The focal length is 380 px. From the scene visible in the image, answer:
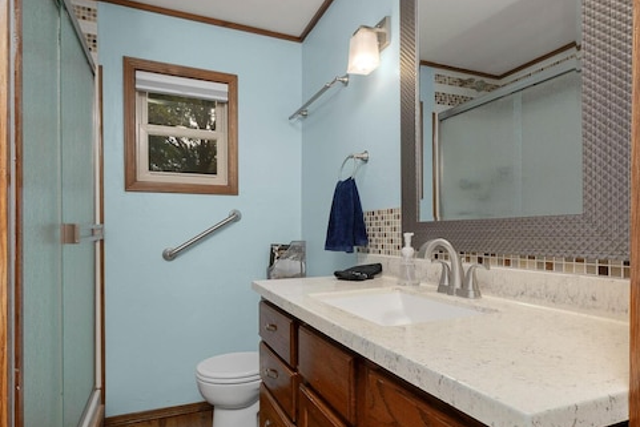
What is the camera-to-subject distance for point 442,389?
49 centimetres

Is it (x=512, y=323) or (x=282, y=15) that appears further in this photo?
(x=282, y=15)

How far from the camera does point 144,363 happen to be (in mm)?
2036

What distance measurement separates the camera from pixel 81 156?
1723mm

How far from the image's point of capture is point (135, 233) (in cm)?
206

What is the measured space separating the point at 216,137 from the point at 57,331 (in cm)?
138

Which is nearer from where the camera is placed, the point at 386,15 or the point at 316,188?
the point at 386,15

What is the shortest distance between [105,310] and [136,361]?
1.05 ft

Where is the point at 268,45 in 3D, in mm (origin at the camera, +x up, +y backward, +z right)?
(1020, -2420, -318)

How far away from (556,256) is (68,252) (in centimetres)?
161

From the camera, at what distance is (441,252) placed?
1.28 meters

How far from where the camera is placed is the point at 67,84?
150 cm

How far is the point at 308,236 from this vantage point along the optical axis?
2320 mm

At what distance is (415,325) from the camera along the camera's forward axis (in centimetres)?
75

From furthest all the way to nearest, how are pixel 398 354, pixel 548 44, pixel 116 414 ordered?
pixel 116 414, pixel 548 44, pixel 398 354

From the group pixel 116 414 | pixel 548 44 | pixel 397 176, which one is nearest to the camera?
pixel 548 44

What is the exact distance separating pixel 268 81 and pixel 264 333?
1635mm

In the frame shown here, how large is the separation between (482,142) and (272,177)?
144 centimetres

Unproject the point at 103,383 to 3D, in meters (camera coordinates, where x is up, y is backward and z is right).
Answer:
(-0.89, -1.95, -1.13)

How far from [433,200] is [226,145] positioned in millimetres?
1418

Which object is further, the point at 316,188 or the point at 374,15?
the point at 316,188

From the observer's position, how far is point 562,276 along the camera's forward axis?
0.88m

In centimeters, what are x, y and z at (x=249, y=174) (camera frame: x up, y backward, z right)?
(22, -232, -42)
